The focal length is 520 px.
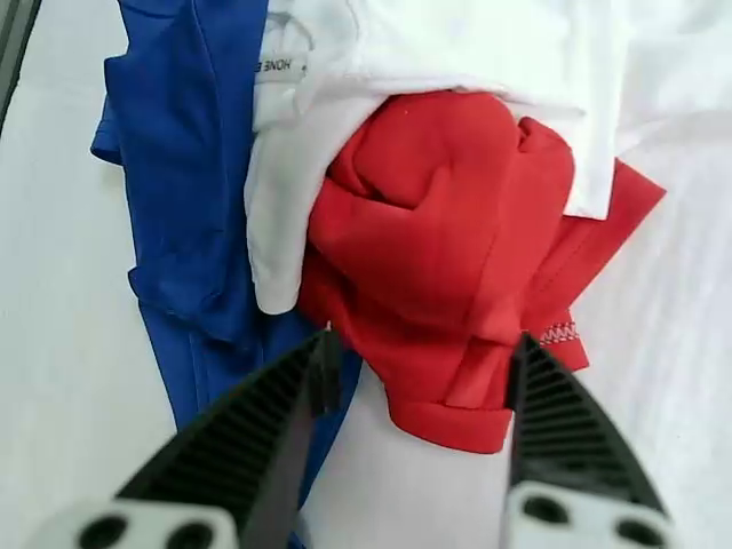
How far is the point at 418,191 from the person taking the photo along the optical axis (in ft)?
0.493

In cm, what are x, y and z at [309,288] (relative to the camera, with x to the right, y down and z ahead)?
(-2.2, 0.5, 19.6)

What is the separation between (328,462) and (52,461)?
17.2cm

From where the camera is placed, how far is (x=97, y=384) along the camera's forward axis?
0.926 ft

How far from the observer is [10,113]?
335mm

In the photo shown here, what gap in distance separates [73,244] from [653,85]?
0.300 m

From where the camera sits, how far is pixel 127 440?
270 mm

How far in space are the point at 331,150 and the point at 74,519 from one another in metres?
0.123

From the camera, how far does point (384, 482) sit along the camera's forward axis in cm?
21.8

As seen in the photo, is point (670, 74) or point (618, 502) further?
point (670, 74)

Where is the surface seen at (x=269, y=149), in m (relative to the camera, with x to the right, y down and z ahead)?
(-0.034, -0.044, 0.181)

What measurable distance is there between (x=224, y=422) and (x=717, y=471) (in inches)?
6.71

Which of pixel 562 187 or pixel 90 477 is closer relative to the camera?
pixel 562 187

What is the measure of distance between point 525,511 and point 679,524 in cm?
14.4

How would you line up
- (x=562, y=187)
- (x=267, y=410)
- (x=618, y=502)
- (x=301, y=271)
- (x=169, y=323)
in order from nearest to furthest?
(x=618, y=502), (x=267, y=410), (x=562, y=187), (x=301, y=271), (x=169, y=323)

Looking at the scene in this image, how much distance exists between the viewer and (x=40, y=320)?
1.001ft

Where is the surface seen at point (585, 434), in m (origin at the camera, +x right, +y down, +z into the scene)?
(0.038, 0.028, 0.090)

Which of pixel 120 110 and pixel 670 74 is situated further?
pixel 120 110

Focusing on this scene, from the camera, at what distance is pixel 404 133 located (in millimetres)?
157

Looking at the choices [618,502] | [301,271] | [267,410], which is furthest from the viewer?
[301,271]

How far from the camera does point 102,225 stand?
0.294 metres

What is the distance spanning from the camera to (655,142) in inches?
7.56

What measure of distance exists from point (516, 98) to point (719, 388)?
0.120 metres
